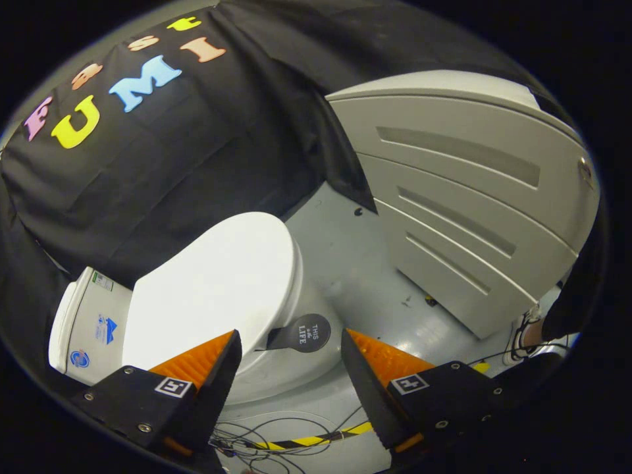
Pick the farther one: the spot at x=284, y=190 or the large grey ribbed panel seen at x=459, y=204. The spot at x=284, y=190
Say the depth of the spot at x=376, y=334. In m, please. 0.563 m
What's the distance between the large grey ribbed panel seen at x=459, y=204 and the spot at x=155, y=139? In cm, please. 118.2 cm
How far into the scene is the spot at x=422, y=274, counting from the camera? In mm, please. 473 mm
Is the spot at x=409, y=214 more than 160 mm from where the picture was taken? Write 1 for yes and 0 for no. 1
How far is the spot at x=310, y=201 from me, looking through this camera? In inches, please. 45.4 in
